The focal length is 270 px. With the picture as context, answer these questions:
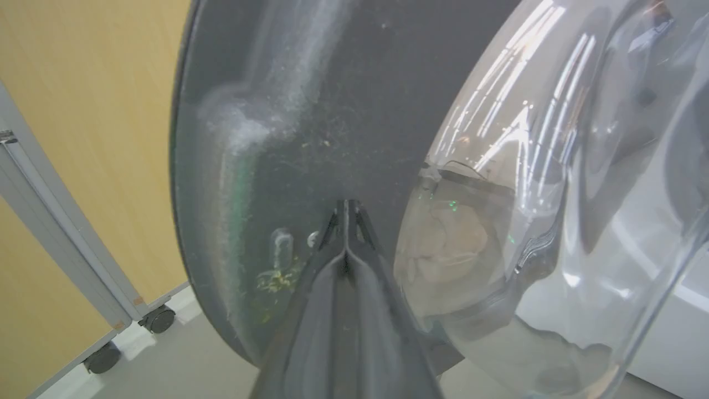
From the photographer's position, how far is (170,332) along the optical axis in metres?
0.667

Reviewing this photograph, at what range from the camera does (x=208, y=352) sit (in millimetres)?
611

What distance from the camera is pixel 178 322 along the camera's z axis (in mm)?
686

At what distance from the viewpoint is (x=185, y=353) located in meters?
0.614

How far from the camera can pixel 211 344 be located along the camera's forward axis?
0.628m

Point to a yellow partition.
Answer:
[83,111]
